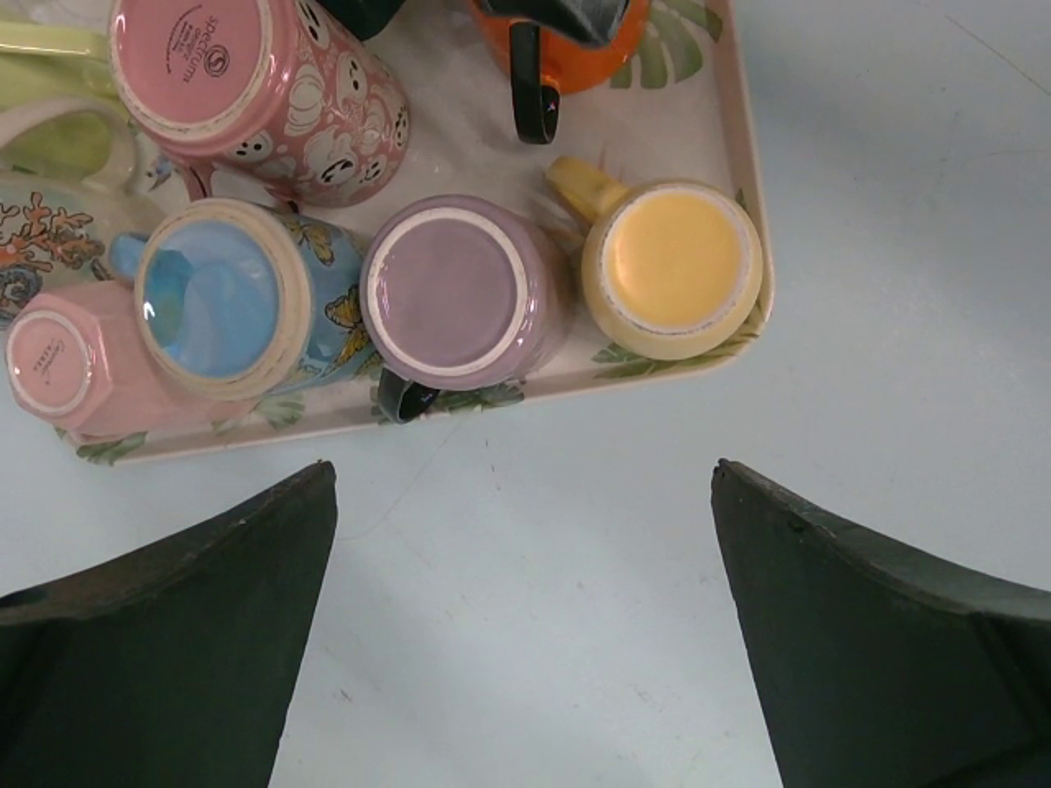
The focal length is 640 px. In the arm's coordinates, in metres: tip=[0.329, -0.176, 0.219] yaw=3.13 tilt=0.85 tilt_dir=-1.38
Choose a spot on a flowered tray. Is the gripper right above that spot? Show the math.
Flowered tray: pixel (674, 115)
Going straight down, the gripper lands at: (611, 411)
Gap right in the image ≈ 0.033 m
Gap up in the image ≈ 0.153 m
Image right, in the arm's axes = (cos(yaw), sin(yaw)) = (cos(3.13), sin(3.13)) = (-1.000, 0.012)
Image up, in the arm's axes = (-sin(yaw), cos(yaw)) = (-0.012, -1.000)
Move = gap right × image right + gap up × image up = 0.033 × (-1.000, 0.012) + 0.153 × (-0.012, -1.000) = (-0.035, -0.153) m
Goal = tip + move = (0.329, -0.176) + (-0.035, -0.153) = (0.294, -0.329) m
Length of the move = √((-0.035)² + (-0.153)²) = 0.157 m
Lined up (within 0.02 m)? 0.157 ≥ 0.02, so no
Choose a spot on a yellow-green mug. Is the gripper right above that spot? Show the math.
Yellow-green mug: pixel (674, 250)
Going straight down, the gripper lands at: (611, 411)
Gap right in the image ≈ 0.034 m
Gap up in the image ≈ 0.067 m
Image right, in the arm's axes = (cos(yaw), sin(yaw)) = (cos(3.13), sin(3.13)) = (-1.000, 0.012)
Image up, in the arm's axes = (-sin(yaw), cos(yaw)) = (-0.012, -1.000)
Move = gap right × image right + gap up × image up = 0.034 × (-1.000, 0.012) + 0.067 × (-0.012, -1.000) = (-0.035, -0.067) m
Goal = tip + move = (0.329, -0.176) + (-0.035, -0.067) = (0.294, -0.243) m
Length of the move = √((-0.035)² + (-0.067)²) = 0.076 m
Lined up (within 0.02 m)? 0.076 ≥ 0.02, so no
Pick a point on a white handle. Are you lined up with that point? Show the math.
White handle: pixel (122, 146)
Going straight down, the gripper lands at: (611, 411)
Gap right in the image ≈ -0.284 m
Gap up in the image ≈ 0.156 m
Image right, in the arm's axes = (cos(yaw), sin(yaw)) = (cos(3.13), sin(3.13)) = (-1.000, 0.012)
Image up, in the arm's axes = (-sin(yaw), cos(yaw)) = (-0.012, -1.000)
Move = gap right × image right + gap up × image up = -0.284 × (-1.000, 0.012) + 0.156 × (-0.012, -1.000) = (0.282, -0.159) m
Goal = tip + move = (0.329, -0.176) + (0.282, -0.159) = (0.611, -0.335) m
Length of the move = √(0.282² + (-0.159)²) = 0.324 m
Lined up (within 0.02 m)? 0.324 ≥ 0.02, so no
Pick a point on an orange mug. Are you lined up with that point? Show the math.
Orange mug: pixel (552, 58)
Going straight down, the gripper lands at: (611, 411)
Gap right in the image ≈ -0.022 m
Gap up in the image ≈ 0.169 m
Image right, in the arm's axes = (cos(yaw), sin(yaw)) = (cos(3.13), sin(3.13)) = (-1.000, 0.012)
Image up, in the arm's axes = (-sin(yaw), cos(yaw)) = (-0.012, -1.000)
Move = gap right × image right + gap up × image up = -0.022 × (-1.000, 0.012) + 0.169 × (-0.012, -1.000) = (0.020, -0.169) m
Goal = tip + move = (0.329, -0.176) + (0.020, -0.169) = (0.349, -0.345) m
Length of the move = √(0.020² + (-0.169)²) = 0.170 m
Lined up (within 0.02 m)? 0.170 ≥ 0.02, so no
